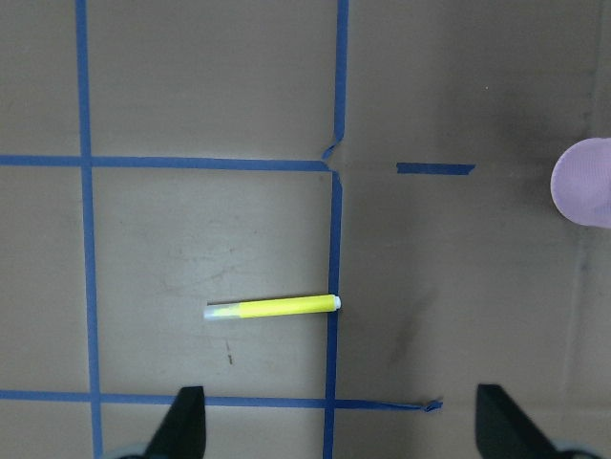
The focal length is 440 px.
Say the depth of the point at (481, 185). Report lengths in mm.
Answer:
Approx. 420 mm
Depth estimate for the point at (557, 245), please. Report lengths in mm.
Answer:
Approx. 427 mm
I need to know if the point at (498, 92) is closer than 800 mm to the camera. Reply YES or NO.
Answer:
YES
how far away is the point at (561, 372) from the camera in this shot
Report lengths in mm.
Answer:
Approx. 444 mm
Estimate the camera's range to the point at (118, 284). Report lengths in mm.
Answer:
Approx. 434 mm
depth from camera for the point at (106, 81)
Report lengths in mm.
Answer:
Approx. 410 mm
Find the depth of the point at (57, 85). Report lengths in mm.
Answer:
Approx. 411 mm
